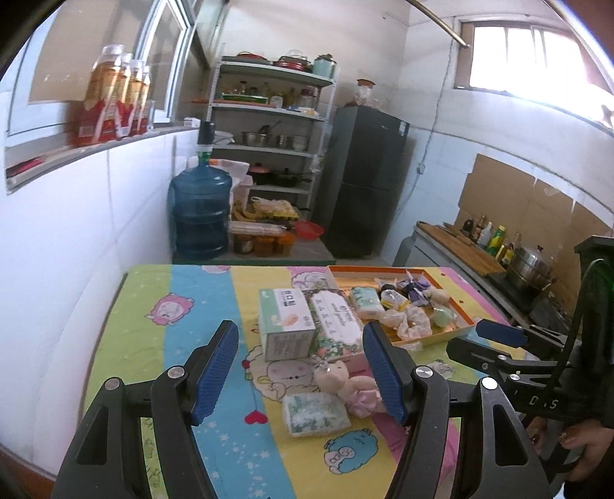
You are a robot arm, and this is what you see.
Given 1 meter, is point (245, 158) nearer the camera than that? No.
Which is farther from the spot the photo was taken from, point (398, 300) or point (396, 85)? point (396, 85)
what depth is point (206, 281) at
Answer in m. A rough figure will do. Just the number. 0.4
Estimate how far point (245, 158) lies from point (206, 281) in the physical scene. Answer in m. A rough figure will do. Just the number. 1.9
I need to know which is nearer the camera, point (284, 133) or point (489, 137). point (489, 137)
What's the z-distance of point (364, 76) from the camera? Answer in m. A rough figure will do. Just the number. 1.9
